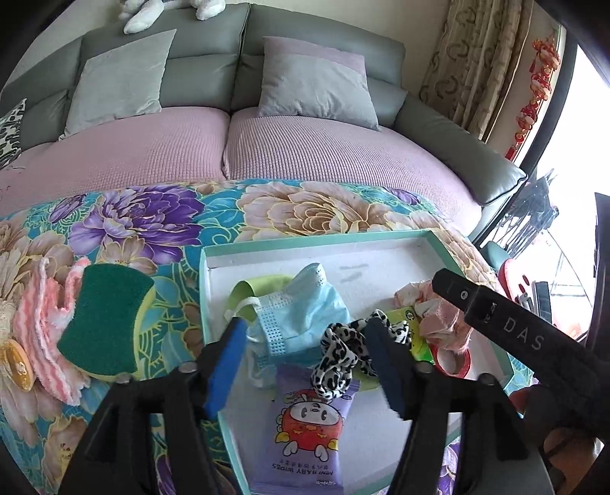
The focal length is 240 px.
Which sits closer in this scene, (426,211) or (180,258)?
(180,258)

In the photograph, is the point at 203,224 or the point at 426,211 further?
the point at 426,211

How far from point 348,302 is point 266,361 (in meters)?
0.104

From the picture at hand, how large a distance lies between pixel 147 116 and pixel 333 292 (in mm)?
701

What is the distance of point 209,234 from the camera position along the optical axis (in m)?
0.244

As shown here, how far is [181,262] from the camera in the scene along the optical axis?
21.5 centimetres

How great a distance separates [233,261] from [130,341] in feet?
0.399

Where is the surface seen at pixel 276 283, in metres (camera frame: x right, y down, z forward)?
(-0.023, 0.018, 0.196)

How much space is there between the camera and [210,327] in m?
0.170

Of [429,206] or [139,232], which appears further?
[429,206]

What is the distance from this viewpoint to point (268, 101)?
1.822 ft

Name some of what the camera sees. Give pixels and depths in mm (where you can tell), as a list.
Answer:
- grey sofa [206, 69]
- green sponge [107, 320]: 127 mm
- leopard-print scrunchie [343, 354]: 126 mm
- blue face mask [301, 316]: 165 mm
- floral cloth [153, 213]: 246 mm
- pink towel [46, 324]

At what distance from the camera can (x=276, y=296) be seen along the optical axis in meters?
0.178

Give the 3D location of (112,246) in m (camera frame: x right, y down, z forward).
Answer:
(-0.220, -0.018, 0.202)

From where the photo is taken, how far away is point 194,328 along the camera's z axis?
177 millimetres

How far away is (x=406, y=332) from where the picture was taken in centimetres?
14.8

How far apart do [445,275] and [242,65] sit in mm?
938

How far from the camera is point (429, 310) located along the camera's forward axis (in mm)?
177
